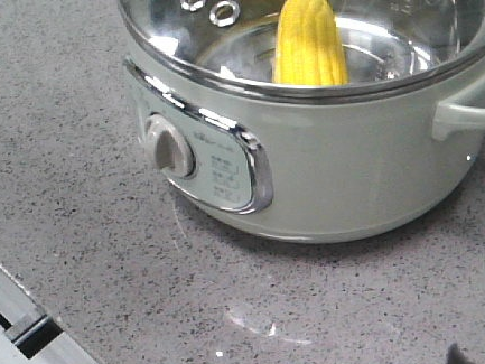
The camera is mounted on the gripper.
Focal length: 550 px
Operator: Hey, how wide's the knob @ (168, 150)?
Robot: 3.8 centimeters
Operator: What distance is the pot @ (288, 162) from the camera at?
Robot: 29.8 centimeters
